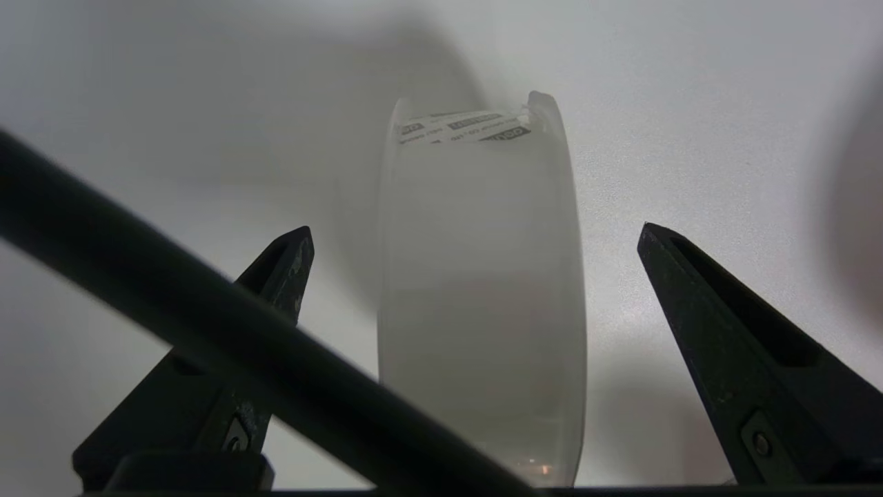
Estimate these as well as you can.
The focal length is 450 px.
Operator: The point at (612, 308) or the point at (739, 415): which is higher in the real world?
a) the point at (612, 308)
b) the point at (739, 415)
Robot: b
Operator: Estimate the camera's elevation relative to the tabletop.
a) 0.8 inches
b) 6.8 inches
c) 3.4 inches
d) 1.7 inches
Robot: b
